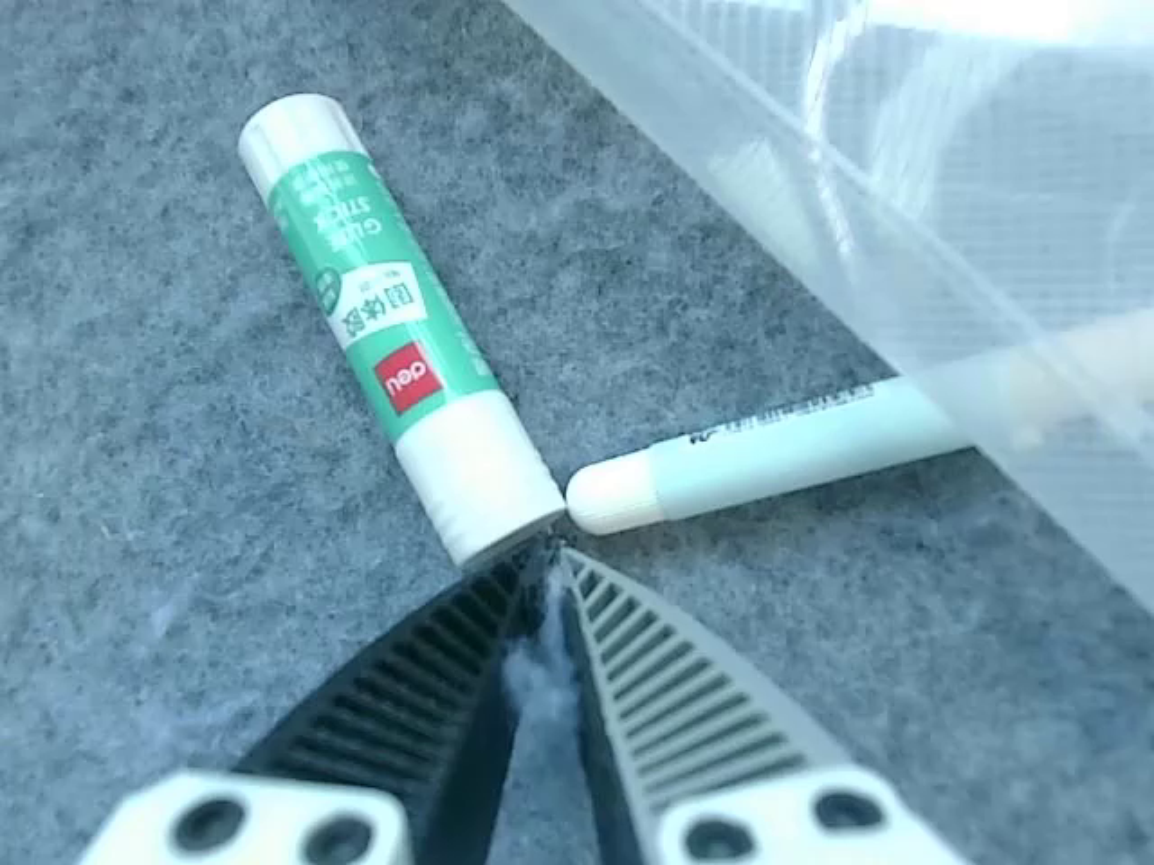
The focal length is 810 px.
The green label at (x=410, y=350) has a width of 0.018 m.
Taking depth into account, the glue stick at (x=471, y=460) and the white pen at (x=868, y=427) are 0.056 m apart.
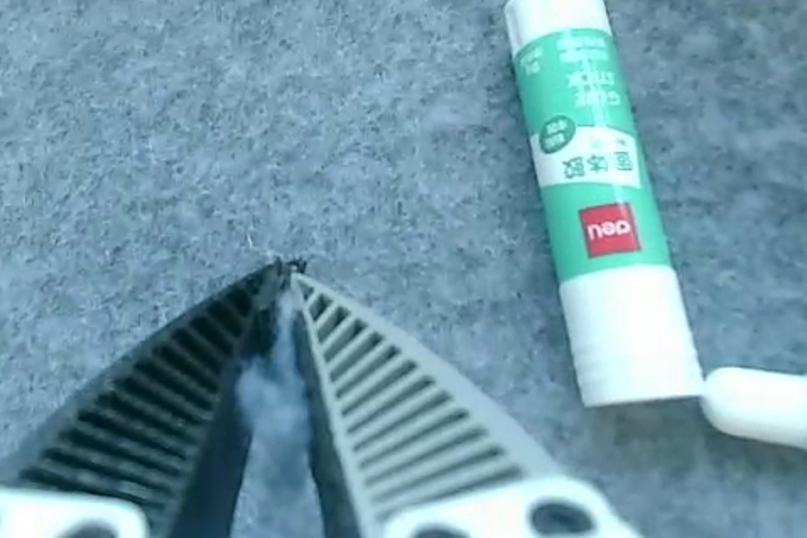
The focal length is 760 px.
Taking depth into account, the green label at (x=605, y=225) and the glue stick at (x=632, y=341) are 0.020 m apart.
